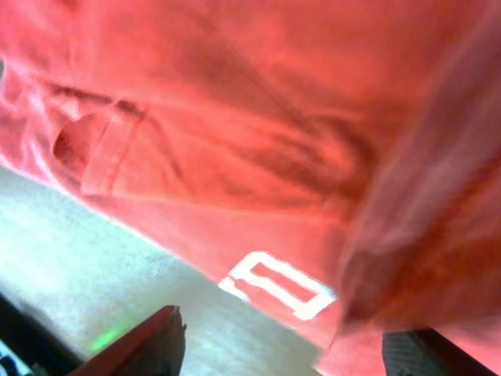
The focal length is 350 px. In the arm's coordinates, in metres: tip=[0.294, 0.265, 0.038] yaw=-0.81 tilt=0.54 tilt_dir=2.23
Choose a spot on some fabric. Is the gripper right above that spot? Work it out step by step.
Fabric: at (369, 148)
Going straight down, the gripper lands at: (339, 259)
Error right in the picture ≈ 0.007 m
Error up in the picture ≈ 0.042 m
Picture right, in the arm's axes = (cos(yaw), sin(yaw)) = (cos(-0.81), sin(-0.81)) = (0.689, -0.724)
Picture up, in the arm's axes = (-sin(yaw), cos(yaw)) = (0.724, 0.689)
Move = error right · picture right + error up · picture up = 0.007 · (0.689, -0.724) + 0.042 · (0.724, 0.689) = (0.035, 0.024) m
Target = tip + move = (0.294, 0.265) + (0.035, 0.024) = (0.329, 0.289) m
Length of the move = √(0.035² + 0.024²) = 0.042 m
Lined up (within 0.02 m)? 0.042 ≥ 0.02, so no
